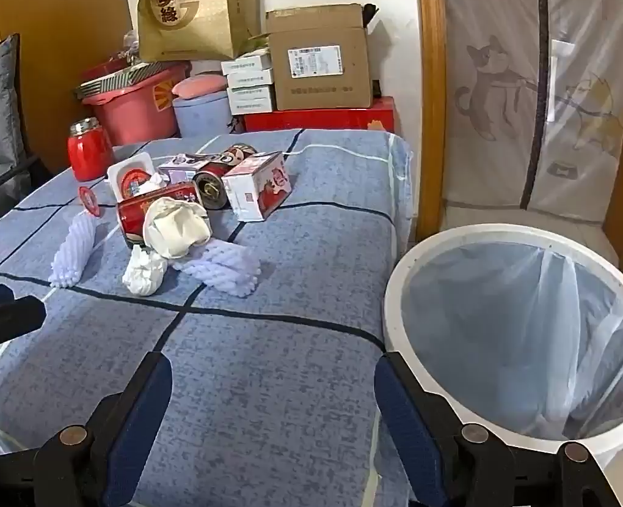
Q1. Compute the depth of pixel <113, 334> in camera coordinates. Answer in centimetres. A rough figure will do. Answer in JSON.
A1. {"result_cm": 25}

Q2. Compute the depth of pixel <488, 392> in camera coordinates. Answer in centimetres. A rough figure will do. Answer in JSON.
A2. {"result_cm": 35}

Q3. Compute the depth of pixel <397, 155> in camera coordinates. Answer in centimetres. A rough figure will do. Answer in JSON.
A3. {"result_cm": 53}

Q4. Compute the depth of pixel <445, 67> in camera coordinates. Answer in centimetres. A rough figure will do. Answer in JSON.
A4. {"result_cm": 91}

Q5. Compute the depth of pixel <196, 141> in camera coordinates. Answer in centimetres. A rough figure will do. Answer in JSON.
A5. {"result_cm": 64}

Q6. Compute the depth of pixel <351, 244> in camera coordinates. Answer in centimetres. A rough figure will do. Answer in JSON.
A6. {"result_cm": 33}

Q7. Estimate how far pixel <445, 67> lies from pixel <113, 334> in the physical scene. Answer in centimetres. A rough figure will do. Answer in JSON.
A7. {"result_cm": 103}

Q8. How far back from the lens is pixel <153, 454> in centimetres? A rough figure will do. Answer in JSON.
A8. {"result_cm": 17}

